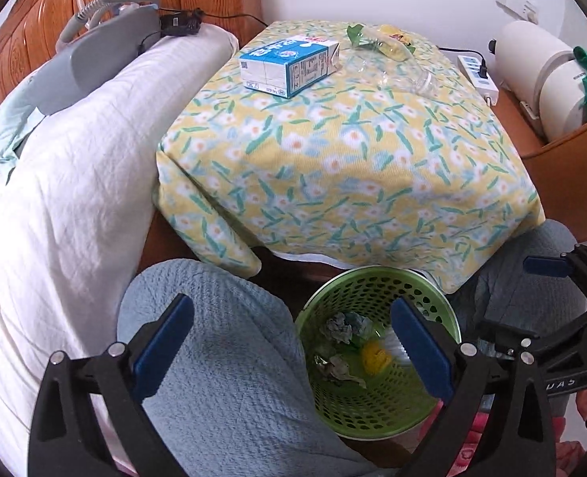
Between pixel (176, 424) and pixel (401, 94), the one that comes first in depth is pixel (176, 424).
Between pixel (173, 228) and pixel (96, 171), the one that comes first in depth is pixel (96, 171).
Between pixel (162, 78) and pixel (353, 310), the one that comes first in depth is pixel (162, 78).
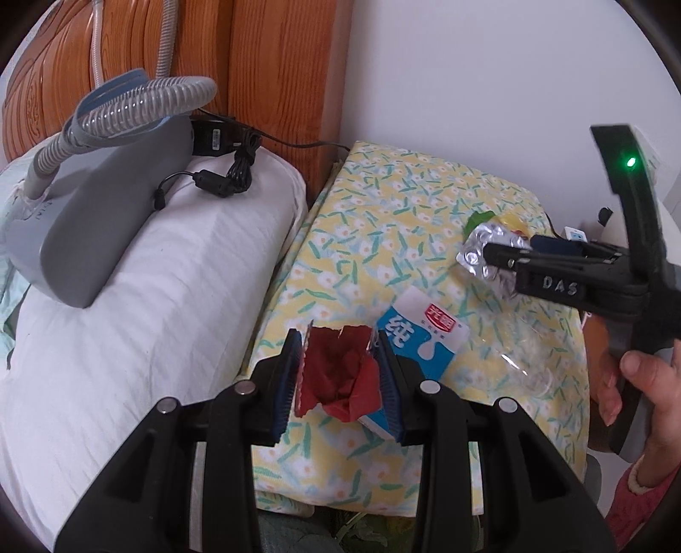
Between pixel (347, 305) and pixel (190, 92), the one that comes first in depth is pixel (190, 92).
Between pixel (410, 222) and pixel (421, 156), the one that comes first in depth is pixel (410, 222).
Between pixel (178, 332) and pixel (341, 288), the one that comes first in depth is pixel (178, 332).
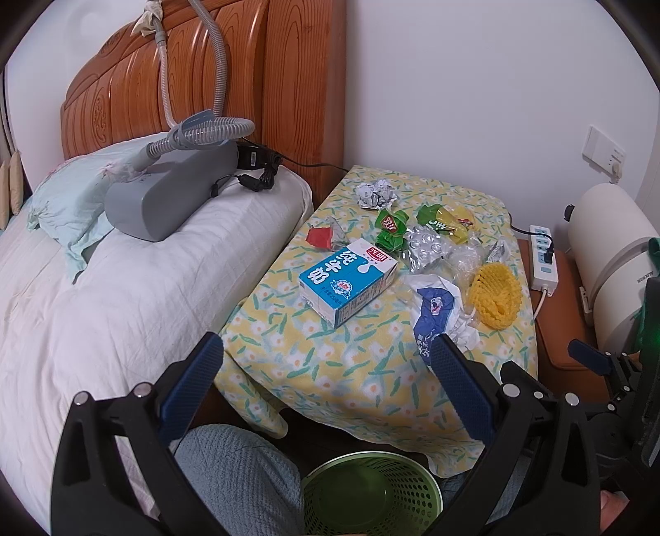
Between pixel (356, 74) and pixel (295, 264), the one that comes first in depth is pixel (295, 264).
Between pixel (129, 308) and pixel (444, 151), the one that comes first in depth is pixel (129, 308).
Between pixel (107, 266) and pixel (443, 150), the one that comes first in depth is pixel (107, 266).
